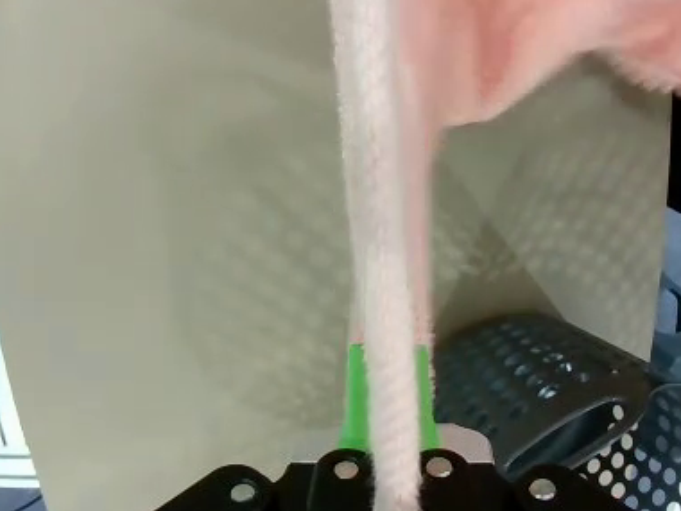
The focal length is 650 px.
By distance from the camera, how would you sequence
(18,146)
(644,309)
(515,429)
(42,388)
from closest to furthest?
(515,429), (18,146), (42,388), (644,309)

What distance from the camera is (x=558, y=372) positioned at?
1.327 ft

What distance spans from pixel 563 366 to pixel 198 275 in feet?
0.93

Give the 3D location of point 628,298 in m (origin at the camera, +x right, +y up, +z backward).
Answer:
(0.273, -0.043, -0.574)

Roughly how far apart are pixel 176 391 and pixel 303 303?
13.3 centimetres

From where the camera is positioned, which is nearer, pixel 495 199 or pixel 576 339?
pixel 576 339

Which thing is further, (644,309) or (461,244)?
(644,309)

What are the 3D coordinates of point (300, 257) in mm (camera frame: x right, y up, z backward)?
(-32, -2, -513)

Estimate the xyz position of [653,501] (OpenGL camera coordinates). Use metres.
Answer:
(0.269, -0.218, -0.492)

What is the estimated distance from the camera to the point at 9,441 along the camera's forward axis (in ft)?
2.19

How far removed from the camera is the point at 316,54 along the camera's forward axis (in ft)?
1.54

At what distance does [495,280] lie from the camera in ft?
1.79

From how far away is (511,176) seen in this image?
1.710ft

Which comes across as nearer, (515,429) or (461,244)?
(515,429)

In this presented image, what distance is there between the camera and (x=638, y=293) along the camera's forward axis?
57.5cm

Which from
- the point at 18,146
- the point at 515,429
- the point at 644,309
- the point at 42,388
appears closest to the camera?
the point at 515,429

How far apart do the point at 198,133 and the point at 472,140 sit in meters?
0.22

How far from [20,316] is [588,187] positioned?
0.50m

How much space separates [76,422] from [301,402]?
20.1 centimetres

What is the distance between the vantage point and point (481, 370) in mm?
466

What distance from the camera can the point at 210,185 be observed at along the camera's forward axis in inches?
19.15

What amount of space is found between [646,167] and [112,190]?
45.8 cm

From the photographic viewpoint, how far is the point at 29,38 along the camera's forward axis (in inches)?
17.09
